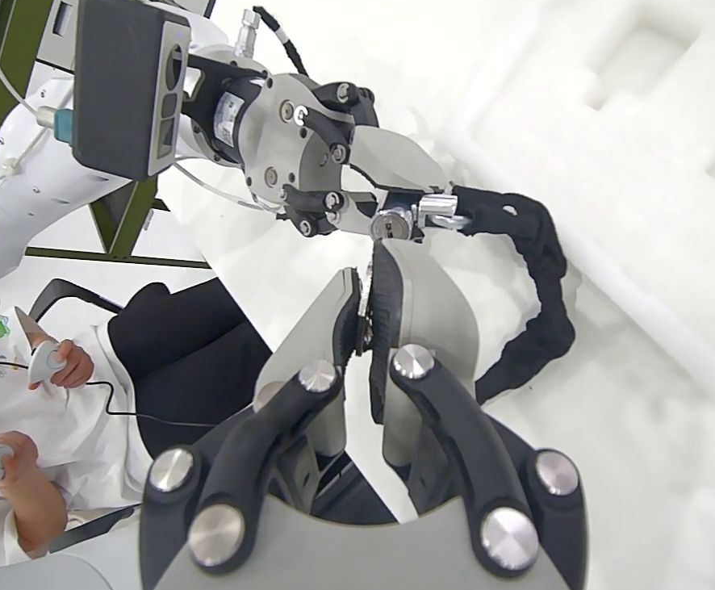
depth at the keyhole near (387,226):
19.1 centimeters
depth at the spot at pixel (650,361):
22.2 centimeters
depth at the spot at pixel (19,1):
67.6 centimeters
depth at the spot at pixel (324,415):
8.6 centimeters
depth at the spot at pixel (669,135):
18.4 centimeters
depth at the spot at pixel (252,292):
47.6 centimeters
